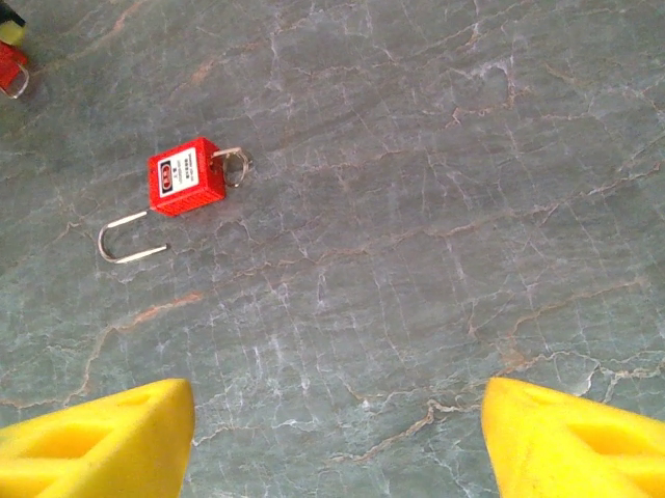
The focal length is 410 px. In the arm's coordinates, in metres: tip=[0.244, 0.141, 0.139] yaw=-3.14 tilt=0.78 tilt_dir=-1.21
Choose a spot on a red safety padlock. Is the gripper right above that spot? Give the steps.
Red safety padlock: pixel (17, 87)
Spot straight below the gripper: (418, 375)
Error right in the picture ≈ -0.346 m
Error up in the picture ≈ 0.243 m
Picture right, in the arm's axes = (cos(yaw), sin(yaw)) = (cos(-3.14), sin(-3.14)) = (-1.000, -0.002)
Picture up, in the arm's axes = (-sin(yaw), cos(yaw)) = (0.002, -1.000)
Move = error right · picture right + error up · picture up = -0.346 · (-1.000, -0.002) + 0.243 · (0.002, -1.000) = (0.346, -0.242) m
Goal = tip + move = (0.244, 0.141) + (0.346, -0.242) = (0.590, -0.101) m
Distance to move = √(0.346² + (-0.242)²) = 0.422 m
Lined up (within 0.02 m)? 0.422 ≥ 0.02, so no
